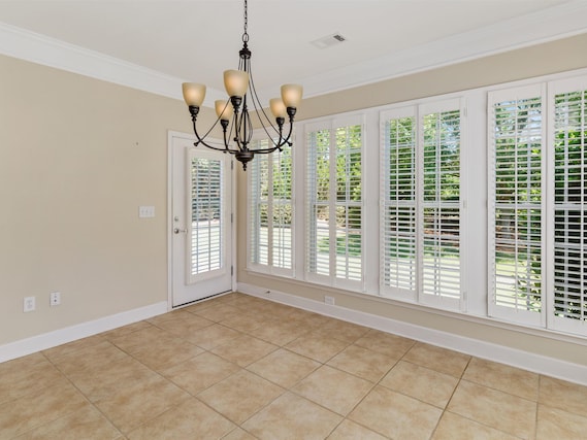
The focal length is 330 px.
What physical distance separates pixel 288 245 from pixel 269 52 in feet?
7.19

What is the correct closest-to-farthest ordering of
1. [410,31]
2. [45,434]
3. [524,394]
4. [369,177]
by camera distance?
[45,434] < [524,394] < [410,31] < [369,177]

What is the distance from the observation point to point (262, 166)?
14.4 ft

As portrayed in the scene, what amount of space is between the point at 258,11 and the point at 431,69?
1.67 meters

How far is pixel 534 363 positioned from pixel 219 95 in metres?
4.39

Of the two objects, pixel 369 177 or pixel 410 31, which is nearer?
pixel 410 31

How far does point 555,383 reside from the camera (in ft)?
7.90

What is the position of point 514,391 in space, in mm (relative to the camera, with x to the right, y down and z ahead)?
(1573, 1220, 2315)

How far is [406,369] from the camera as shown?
2.62 m

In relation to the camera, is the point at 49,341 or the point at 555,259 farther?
the point at 49,341

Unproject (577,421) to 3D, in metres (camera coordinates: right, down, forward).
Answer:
(1.74, 1.24, 1.99)

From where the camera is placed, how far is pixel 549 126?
2465 millimetres

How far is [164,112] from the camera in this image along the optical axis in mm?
3827

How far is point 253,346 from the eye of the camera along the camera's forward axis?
3.03m

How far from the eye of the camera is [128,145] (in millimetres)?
3522

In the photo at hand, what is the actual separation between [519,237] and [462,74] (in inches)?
58.6

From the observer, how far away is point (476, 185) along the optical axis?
2802 mm

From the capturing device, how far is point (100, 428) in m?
1.95

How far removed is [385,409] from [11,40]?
4038 mm

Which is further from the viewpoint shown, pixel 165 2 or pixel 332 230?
pixel 332 230

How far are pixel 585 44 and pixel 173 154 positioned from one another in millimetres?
3925

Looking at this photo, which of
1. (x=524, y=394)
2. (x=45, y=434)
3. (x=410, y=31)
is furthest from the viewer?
(x=410, y=31)

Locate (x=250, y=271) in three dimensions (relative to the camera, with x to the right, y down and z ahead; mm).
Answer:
(-607, 724, 4587)
